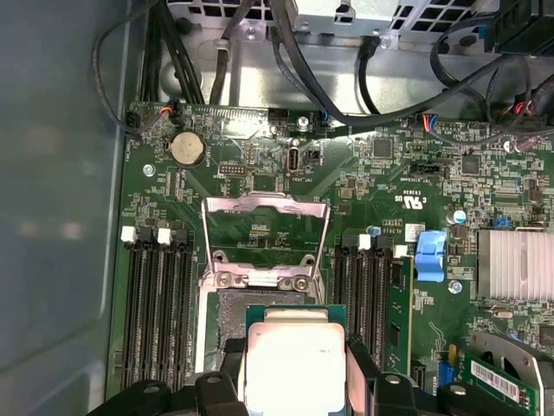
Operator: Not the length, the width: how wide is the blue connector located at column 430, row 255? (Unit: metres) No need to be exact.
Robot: 0.02 m
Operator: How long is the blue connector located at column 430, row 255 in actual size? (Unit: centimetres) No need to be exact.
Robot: 3 cm
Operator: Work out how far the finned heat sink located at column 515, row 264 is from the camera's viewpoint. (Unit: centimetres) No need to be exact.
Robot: 20 cm
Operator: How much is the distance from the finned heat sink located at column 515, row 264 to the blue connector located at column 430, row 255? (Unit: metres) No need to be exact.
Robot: 0.05 m
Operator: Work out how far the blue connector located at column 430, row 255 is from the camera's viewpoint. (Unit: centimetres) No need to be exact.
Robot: 21 cm
